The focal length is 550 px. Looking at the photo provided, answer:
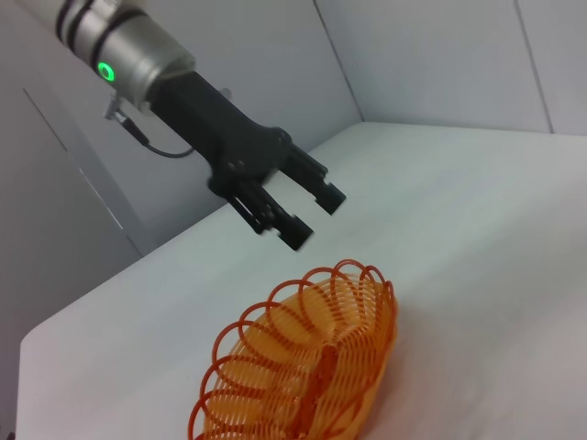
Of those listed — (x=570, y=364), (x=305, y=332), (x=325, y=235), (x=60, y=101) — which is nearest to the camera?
(x=570, y=364)

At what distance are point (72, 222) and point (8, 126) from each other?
18.2 centimetres

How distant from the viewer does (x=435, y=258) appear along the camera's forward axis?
464mm

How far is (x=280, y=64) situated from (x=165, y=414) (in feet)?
1.843

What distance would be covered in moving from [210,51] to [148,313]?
1.267 ft

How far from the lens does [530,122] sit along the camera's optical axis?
57.8 cm

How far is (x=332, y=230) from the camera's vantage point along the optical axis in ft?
1.968

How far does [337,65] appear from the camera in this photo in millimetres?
879

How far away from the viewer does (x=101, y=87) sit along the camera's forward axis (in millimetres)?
754

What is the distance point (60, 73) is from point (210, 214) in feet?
0.918

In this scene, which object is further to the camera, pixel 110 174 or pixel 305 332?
pixel 110 174

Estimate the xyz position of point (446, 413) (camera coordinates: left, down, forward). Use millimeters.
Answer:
(-85, 111, 323)

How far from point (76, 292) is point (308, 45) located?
1.906ft

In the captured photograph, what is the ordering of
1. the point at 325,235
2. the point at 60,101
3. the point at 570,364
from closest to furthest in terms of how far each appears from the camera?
the point at 570,364 → the point at 325,235 → the point at 60,101

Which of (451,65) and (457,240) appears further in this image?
(451,65)

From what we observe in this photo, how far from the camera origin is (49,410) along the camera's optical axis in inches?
21.44

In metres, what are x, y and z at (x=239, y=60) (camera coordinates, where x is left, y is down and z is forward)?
(0.088, -0.235, 0.818)

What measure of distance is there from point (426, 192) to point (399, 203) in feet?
0.098

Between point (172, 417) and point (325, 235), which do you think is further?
point (325, 235)

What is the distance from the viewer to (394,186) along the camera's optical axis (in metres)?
0.624

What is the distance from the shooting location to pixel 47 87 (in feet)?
2.449

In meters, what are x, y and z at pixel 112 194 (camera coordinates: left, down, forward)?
(0.287, -0.041, 0.856)

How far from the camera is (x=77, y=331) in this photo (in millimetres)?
685
